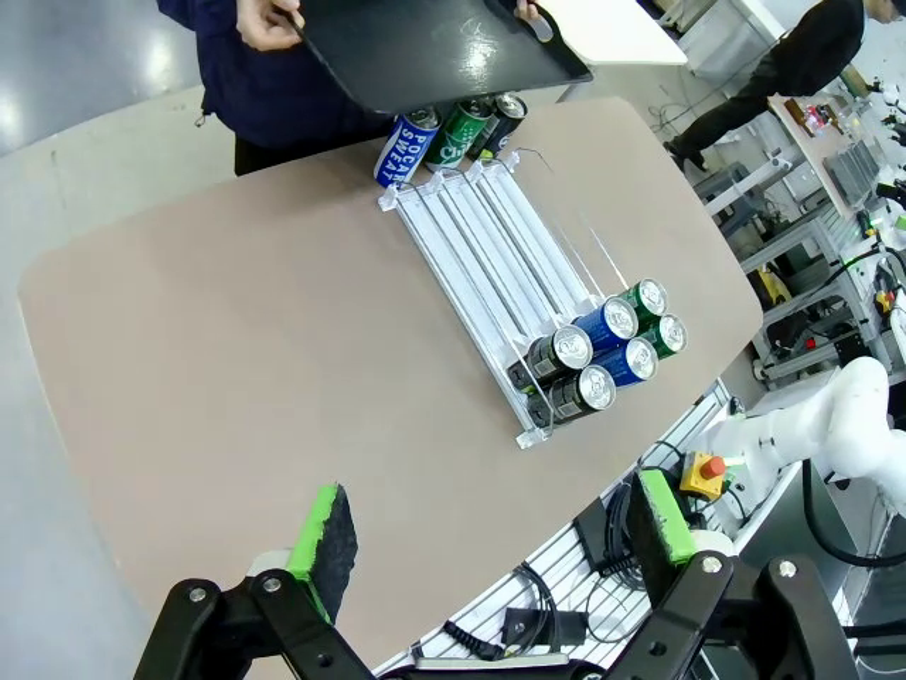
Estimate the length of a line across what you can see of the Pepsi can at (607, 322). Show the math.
Physical size ≈ 4.8 cm
Edges: (598, 308), (620, 343)
Size in the image = √((620 - 598)² + (343 - 308)²) = 41 px
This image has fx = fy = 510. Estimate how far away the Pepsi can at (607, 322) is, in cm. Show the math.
Distance = focal length · physical size / size in the image = 510 · 4.8 / 41 = 59.7 cm
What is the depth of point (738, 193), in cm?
202.1
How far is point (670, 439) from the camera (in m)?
0.943
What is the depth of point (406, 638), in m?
0.506
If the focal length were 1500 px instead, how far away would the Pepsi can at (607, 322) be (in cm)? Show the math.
Distance = focal length · physical size / size in the image = 1500 · 4.8 / 41 = 175.6 cm
